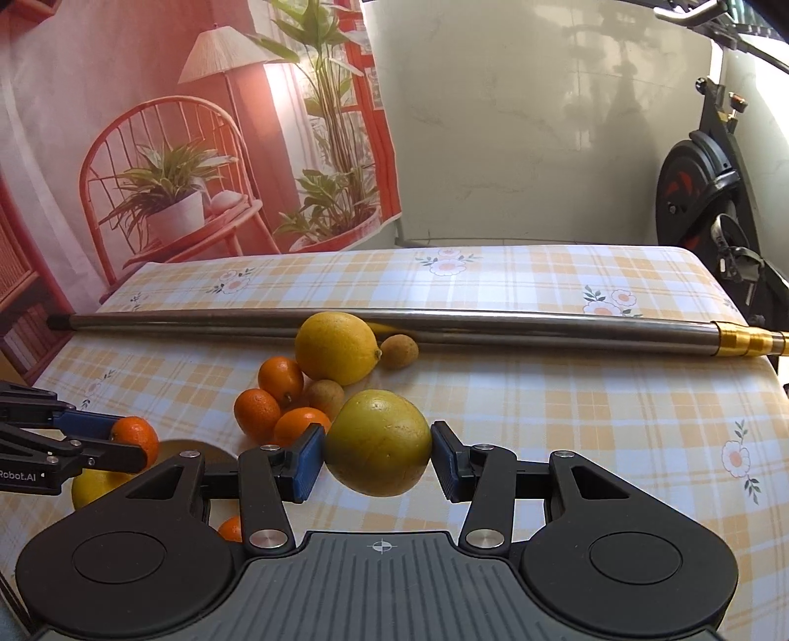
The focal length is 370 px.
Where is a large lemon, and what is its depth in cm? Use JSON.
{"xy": [376, 446], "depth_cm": 11.7}
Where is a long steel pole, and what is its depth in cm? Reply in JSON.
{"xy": [425, 326], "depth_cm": 28.6}
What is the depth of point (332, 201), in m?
1.002
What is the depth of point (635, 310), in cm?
28.0
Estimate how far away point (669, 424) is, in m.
0.193
